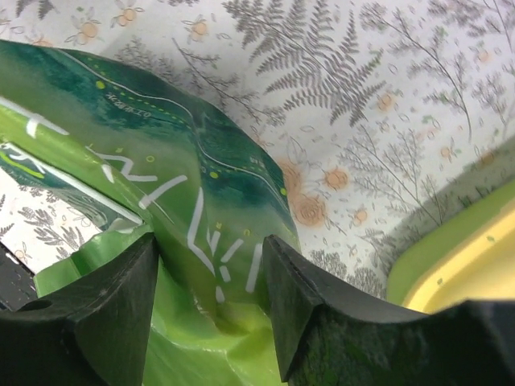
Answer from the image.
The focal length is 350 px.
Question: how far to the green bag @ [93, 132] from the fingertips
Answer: Around 2.9 in to the green bag @ [93, 132].

